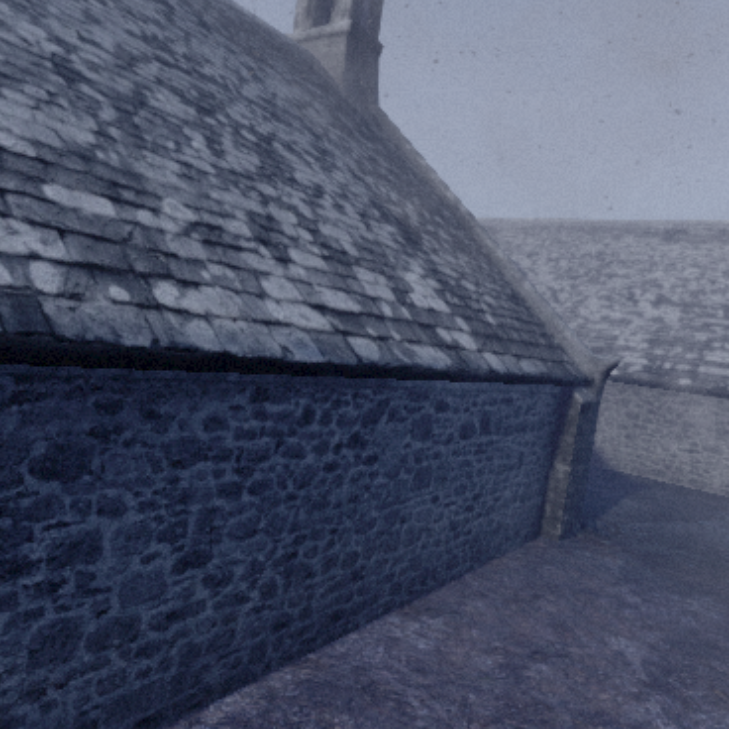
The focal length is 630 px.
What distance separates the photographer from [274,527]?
5426 millimetres

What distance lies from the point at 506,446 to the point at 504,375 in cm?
145

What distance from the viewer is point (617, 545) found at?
38.1ft

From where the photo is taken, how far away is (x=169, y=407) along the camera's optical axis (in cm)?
431

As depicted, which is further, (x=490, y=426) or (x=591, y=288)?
(x=591, y=288)

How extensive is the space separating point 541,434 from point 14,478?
8.77 m

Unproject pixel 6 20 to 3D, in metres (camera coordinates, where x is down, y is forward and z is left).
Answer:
(-2.98, 5.30, 3.11)

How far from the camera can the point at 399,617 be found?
7.26m

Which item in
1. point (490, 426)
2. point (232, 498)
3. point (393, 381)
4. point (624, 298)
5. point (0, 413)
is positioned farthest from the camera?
point (624, 298)

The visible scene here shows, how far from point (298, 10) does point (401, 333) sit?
11.2 m

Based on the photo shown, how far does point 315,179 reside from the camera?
331 inches

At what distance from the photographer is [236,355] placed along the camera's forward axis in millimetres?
4499

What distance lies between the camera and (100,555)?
13.2 feet

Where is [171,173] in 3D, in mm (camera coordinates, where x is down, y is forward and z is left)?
(-1732, 5620, 1758)

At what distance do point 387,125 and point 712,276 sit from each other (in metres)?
14.3

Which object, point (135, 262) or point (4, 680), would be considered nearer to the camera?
point (4, 680)

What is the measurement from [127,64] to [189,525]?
4.89m

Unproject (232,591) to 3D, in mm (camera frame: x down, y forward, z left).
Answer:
(1836, 5116, 1086)

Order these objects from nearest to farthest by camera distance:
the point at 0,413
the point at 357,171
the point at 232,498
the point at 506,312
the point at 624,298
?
1. the point at 0,413
2. the point at 232,498
3. the point at 357,171
4. the point at 506,312
5. the point at 624,298

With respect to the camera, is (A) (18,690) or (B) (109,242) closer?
(A) (18,690)

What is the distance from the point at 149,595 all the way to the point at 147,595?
0.02 meters

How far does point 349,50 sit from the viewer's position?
1384 centimetres

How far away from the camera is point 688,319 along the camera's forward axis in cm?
2098
